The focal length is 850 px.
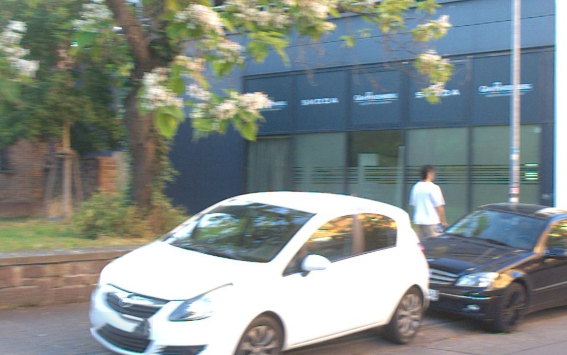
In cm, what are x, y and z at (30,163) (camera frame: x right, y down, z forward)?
(-782, -40, 2654)

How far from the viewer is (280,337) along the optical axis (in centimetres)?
741

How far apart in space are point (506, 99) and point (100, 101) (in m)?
11.3

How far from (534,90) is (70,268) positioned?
12.1m

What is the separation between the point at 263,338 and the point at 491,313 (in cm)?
393

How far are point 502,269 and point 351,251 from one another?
273 centimetres

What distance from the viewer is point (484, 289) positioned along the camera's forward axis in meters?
10.0

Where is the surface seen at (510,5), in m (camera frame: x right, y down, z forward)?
(5.13, -3.70, 19.16)

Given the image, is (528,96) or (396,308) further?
(528,96)

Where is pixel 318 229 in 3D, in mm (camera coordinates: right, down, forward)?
(329, 460, 7955)

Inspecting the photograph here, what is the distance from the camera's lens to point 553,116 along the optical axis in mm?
18485

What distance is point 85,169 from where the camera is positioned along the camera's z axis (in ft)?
84.7

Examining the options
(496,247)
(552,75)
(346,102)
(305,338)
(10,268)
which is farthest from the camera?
(346,102)

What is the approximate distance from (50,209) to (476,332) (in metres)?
14.4

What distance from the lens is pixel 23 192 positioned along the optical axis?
26412mm

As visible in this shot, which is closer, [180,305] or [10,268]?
[180,305]

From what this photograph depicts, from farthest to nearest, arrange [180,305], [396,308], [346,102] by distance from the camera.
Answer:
1. [346,102]
2. [396,308]
3. [180,305]

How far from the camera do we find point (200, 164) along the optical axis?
83.1 ft

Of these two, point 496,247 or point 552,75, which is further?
point 552,75

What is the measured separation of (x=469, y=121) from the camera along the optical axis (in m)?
19.7

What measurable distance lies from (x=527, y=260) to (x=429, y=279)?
191cm

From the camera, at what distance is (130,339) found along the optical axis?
699cm

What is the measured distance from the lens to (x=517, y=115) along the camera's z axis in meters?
17.1
